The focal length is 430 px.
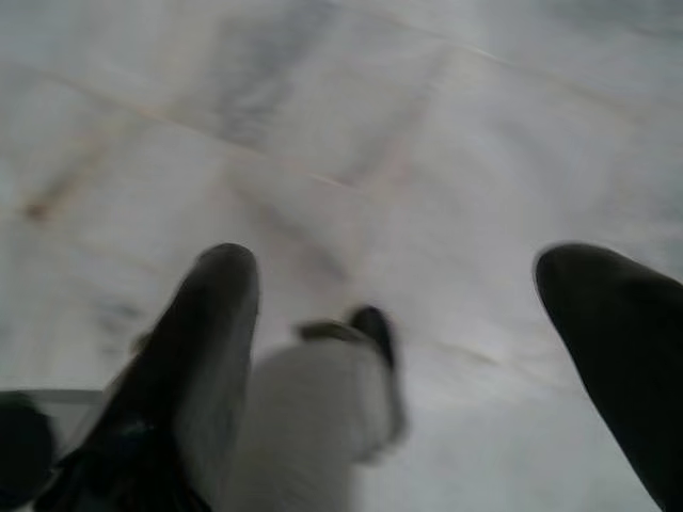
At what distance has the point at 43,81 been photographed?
0.785m

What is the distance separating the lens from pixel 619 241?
1.902 feet

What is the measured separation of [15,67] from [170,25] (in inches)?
12.24

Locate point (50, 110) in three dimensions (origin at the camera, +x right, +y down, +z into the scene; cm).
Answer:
(-54.0, -26.0, 78.2)

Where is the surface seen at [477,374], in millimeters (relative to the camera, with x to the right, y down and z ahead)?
(180, 167, 580)

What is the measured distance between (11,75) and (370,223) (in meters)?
0.740

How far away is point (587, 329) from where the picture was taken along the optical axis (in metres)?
0.082

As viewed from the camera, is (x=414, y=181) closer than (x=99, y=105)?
Yes

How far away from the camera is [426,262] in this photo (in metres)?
0.592

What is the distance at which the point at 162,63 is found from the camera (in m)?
0.752

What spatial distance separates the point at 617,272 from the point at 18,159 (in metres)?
0.972

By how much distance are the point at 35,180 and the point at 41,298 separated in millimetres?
216

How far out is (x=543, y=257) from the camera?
104 millimetres

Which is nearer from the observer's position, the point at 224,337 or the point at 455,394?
the point at 224,337

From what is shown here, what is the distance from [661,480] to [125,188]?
0.822 metres

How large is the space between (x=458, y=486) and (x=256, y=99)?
0.639m

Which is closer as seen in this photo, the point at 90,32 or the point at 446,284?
the point at 446,284

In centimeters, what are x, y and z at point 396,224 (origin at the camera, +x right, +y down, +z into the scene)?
(7.3, -3.8, 60.1)

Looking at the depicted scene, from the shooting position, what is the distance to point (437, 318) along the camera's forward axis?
587mm

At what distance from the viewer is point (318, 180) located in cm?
62.4

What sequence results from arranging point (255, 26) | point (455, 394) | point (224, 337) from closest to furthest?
point (224, 337) < point (455, 394) < point (255, 26)

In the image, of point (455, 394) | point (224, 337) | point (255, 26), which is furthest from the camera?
point (255, 26)

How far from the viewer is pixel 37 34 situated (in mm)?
789
